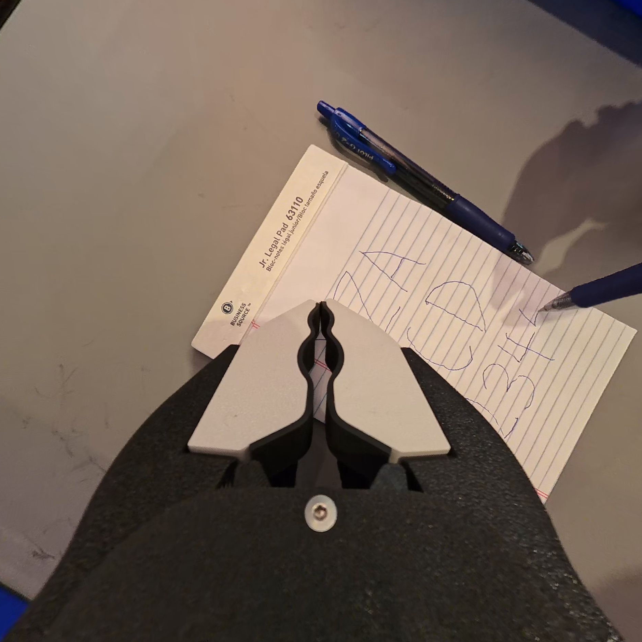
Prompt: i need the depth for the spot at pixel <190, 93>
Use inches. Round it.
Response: 6 inches

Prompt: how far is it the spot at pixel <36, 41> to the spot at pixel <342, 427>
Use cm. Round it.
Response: 26 centimetres

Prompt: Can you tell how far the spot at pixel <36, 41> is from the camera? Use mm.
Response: 153 millimetres

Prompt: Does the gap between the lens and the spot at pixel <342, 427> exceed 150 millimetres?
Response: no

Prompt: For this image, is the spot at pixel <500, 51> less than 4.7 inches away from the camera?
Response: no

